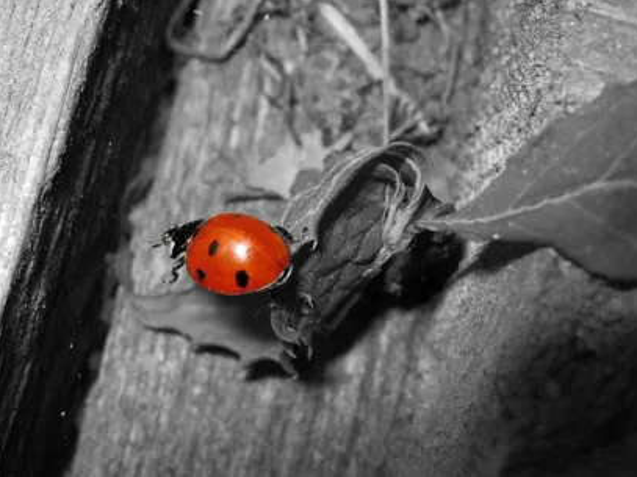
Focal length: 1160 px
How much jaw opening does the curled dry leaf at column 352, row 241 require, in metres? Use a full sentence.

The width of the curled dry leaf at column 352, row 241 is 0.008 m.

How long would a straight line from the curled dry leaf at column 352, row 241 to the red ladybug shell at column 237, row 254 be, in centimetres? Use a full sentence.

The straight-line distance between the curled dry leaf at column 352, row 241 and the red ladybug shell at column 237, row 254 is 0.7 cm.

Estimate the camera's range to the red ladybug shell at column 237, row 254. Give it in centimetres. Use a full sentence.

Along the camera's viewing axis, the red ladybug shell at column 237, row 254 is 6.9 cm out.

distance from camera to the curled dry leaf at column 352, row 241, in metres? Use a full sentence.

The depth of the curled dry leaf at column 352, row 241 is 0.067 m.

